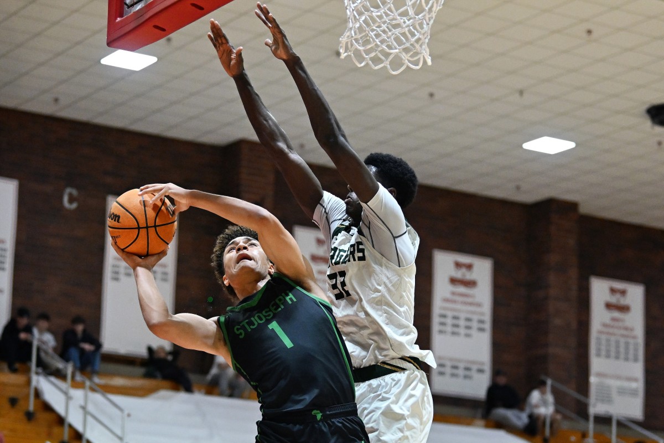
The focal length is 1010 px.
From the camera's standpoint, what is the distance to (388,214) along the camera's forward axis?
4949mm

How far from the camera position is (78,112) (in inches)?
692

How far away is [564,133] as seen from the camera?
17.0 m

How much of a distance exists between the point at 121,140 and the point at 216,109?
2.29m

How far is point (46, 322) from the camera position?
52.7ft

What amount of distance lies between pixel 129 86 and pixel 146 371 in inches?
184

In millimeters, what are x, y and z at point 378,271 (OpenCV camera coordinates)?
(234, 251, 5117)

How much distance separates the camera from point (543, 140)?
1742cm

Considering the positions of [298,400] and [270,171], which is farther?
[270,171]

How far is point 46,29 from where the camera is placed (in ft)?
47.0

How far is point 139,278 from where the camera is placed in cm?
458

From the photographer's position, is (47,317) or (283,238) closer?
(283,238)

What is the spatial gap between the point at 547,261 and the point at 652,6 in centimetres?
890

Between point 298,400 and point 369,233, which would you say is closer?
point 298,400

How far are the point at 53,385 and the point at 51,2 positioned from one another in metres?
5.25

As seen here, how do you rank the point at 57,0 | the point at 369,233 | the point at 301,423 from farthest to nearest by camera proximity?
the point at 57,0 > the point at 369,233 > the point at 301,423

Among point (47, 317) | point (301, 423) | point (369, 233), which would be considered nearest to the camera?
point (301, 423)

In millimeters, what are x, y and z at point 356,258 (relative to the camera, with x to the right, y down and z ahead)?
(125, 187, 5152)

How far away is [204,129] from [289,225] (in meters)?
2.51

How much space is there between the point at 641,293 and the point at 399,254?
18.2m

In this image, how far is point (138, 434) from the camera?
1417 centimetres

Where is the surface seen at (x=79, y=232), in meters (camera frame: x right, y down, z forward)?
(-4.41, 0.20, 17.69)

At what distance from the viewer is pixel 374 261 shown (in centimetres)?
513
